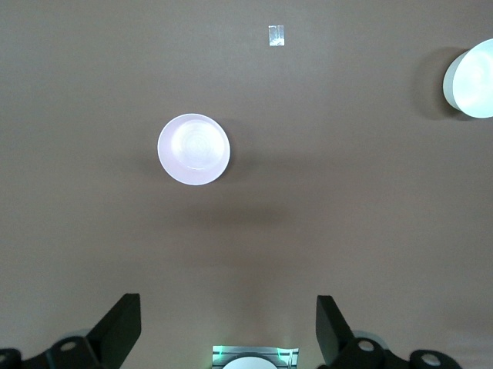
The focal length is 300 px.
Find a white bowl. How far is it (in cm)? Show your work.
Pixel: (469, 80)
Edge pixels: (467, 51), (467, 114)
Span in pixels = 114 - 51 = 63 px
Actual span ≈ 9.8 cm
Distance from the camera = focal length * actual span / span in pixels = 300 * 9.8 / 63 = 46.7 cm
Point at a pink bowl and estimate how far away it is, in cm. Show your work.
Pixel: (193, 150)
Edge pixels: (157, 149), (229, 149)
Span in pixels = 229 - 157 = 72 px
Actual span ≈ 12.4 cm
Distance from the camera = focal length * actual span / span in pixels = 300 * 12.4 / 72 = 51.7 cm
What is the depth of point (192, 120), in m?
0.52
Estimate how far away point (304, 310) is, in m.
0.65
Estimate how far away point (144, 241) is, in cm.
59.3
